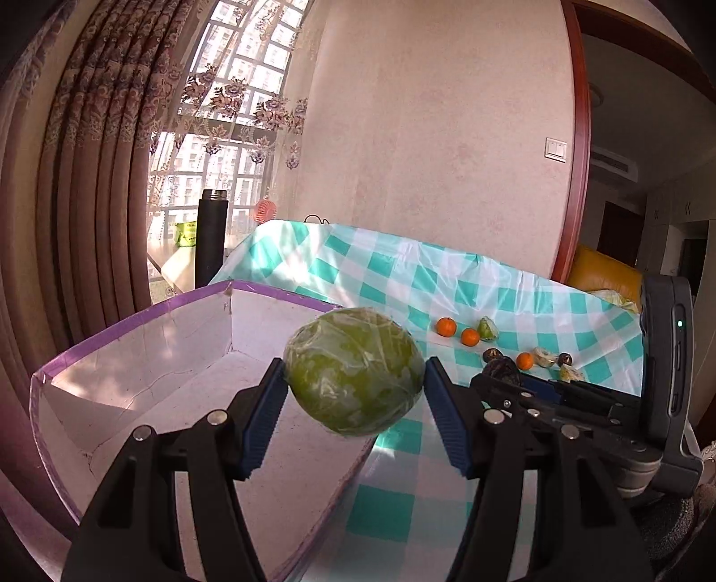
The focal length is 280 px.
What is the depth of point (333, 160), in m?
1.074
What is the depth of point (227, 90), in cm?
79.3
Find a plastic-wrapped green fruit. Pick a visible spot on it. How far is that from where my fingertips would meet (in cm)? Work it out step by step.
Where the fingertips would meet: pixel (357, 365), depth: about 13.1 cm
Plastic-wrapped green fruit: pixel (354, 366), depth: about 9.5 cm
Ahead = object depth - fingertip depth = 9.5 - 13.1 = -3.6 cm
Right of the fingertips: about -0.1 cm
Down from the fingertips: about -0.9 cm
Total distance = sqrt(ahead^2 + right^2 + down^2) = sqrt((-3.6)^2 + (-0.1)^2 + (-0.9)^2) = 3.7 cm
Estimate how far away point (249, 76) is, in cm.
82.1
